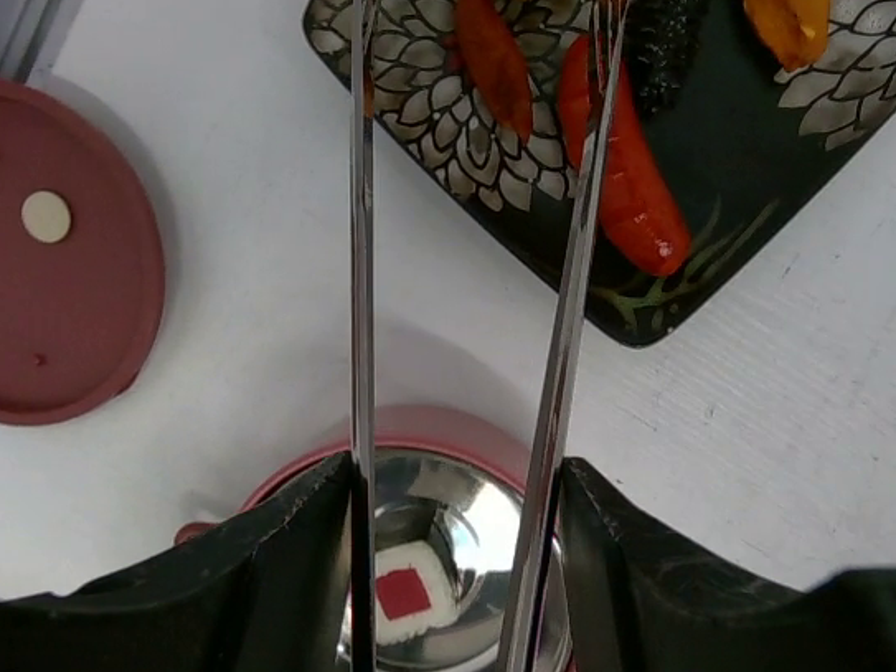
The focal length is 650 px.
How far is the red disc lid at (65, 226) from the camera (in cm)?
27.0
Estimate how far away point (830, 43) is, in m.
0.253
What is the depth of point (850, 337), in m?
0.284
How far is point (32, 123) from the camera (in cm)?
26.3
